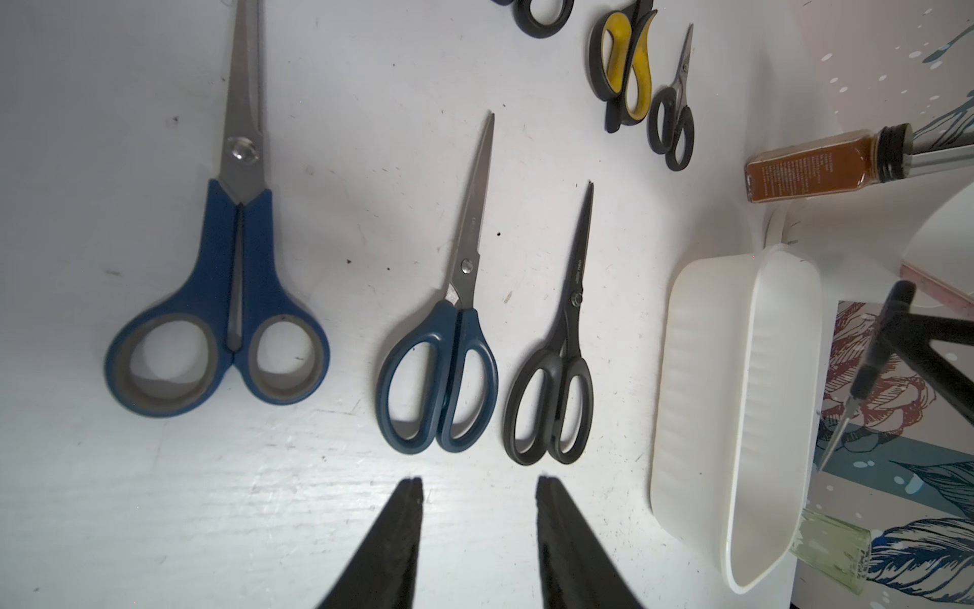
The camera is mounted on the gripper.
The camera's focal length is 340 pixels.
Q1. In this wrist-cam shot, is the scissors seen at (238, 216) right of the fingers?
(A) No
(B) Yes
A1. A

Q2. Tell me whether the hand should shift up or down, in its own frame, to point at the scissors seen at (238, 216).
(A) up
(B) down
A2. A

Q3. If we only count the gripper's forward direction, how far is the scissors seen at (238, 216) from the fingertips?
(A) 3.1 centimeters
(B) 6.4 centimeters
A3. B

